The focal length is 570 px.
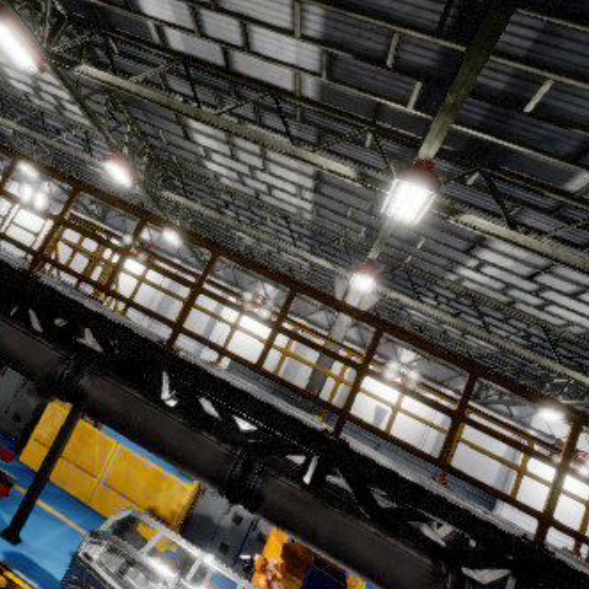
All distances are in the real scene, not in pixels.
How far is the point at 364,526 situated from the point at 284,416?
123cm

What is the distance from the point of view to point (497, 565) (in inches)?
243

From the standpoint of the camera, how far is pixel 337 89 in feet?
30.9

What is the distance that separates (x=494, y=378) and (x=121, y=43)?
9.41 m

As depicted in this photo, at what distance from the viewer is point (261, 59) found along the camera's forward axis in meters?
9.24

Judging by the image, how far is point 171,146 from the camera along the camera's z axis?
53.6 ft

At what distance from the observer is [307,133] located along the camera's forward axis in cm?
1159

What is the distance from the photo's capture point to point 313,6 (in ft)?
24.5

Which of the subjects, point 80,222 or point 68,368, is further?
point 80,222

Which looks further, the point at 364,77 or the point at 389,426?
the point at 389,426

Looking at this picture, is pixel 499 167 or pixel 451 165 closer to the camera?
pixel 499 167

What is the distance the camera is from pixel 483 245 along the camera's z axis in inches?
533

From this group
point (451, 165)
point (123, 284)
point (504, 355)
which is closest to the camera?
point (451, 165)

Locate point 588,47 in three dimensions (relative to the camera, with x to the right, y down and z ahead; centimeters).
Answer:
(318, -278, 652)

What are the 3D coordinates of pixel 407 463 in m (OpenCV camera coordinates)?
(3.68, 5.64, 21.96)

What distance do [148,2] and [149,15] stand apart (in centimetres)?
39

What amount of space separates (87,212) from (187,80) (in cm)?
2211

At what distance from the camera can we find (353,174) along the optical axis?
983cm

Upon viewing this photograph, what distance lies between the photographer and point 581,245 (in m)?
11.6

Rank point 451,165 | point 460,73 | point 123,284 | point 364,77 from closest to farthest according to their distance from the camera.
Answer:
point 460,73 → point 364,77 → point 451,165 → point 123,284

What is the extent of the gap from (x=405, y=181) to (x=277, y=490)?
14.7ft

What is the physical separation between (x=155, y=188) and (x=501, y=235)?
1147 cm

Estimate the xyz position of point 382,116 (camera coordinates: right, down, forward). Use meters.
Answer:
(1.46, -3.09, 9.71)
